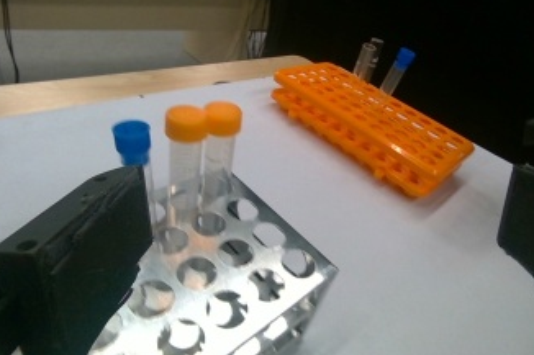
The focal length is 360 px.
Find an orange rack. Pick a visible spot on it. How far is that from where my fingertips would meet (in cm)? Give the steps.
Where the fingertips would meet: at (318, 176), depth ≈ 11.2 cm
Orange rack: at (410, 149), depth ≈ 38.5 cm
Forward = object depth - fingertip depth = 38.5 - 11.2 = 27.3 cm
Right of the fingertips ≈ 12.4 cm
Down from the fingertips ≈ -2.4 cm
Total distance = sqrt(forward^2 + right^2 + down^2) = sqrt(27.3^2 + 12.4^2 + (-2.4)^2) = 30.1 cm
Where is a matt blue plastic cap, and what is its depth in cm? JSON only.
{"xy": [405, 54], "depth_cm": 37.3}
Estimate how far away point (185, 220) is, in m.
0.192
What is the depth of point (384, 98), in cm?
47.8
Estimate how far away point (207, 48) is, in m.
2.022
